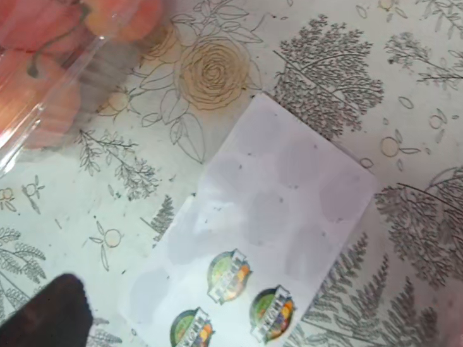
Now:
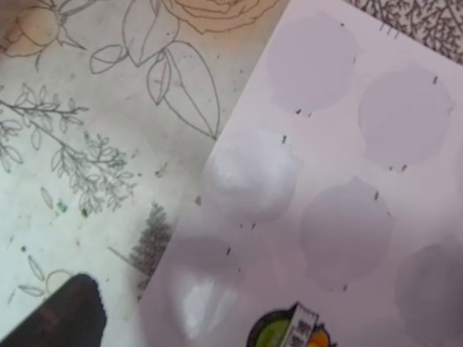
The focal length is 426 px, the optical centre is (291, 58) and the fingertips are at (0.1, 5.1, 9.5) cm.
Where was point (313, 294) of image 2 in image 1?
[245, 245]
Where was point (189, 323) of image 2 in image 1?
[180, 258]
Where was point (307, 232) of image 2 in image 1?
[245, 215]
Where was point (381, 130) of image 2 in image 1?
[287, 168]
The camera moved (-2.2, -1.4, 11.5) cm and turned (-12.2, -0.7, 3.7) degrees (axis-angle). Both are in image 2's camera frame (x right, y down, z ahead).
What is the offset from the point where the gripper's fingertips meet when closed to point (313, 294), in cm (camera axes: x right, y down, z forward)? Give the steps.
Match in image 1: (245, 245)
Lens distortion: small
Without the rotation = (245, 245) rotated by (12.2, 0.7, -3.7) degrees = (262, 147)
Shift in y = 147 − 294 = -147 px
Pixels from centre = 147 − 58 = 89 px
Depth = (focal length × move down − pixels from centre × move ahead) / shift = (426 × (-1.4) − 89 × 11.5) / (-147) = (-596.4 − 1023.5) / (-147) = -1619.9 / (-147) = 11.0 cm
Right of the camera ≈ 0.6 cm
Down from the camera ≈ 5.7 cm
Offset = (right, down, depth) − fingertips = (0.6, 5.7, 11.0) − (0.1, 5.1, 9.5) = (0.5, 0.6, 1.5) cm
Is that point where the fingertips would close? maybe
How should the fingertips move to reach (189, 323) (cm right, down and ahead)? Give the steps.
Match in image 1: (180, 258)
Lens distortion: small
Without the rotation = (180, 258) rotated by (12.2, 0.7, -3.7) degrees = (203, 161)
Shift in y = 161 − 323 = -162 px
Pixels from centre = 161 − 58 = 103 px
Depth = (focal length × move down − pixels from centre × move ahead) / shift = (426 × (-1.4) − 103 × 11.5) / (-162) = (-596.4 − 1184.5) / (-162) = -1780.9 / (-162) = 11.0 cm
Right of the camera ≈ -2.6 cm
Down from the camera ≈ 6.4 cm
Offset = (right, down, depth) − fingertips = (-2.6, 6.4, 11.0) − (0.1, 5.1, 9.5) = (-2.7, 1.3, 1.5) cm
Is that point where the fingertips would close? no
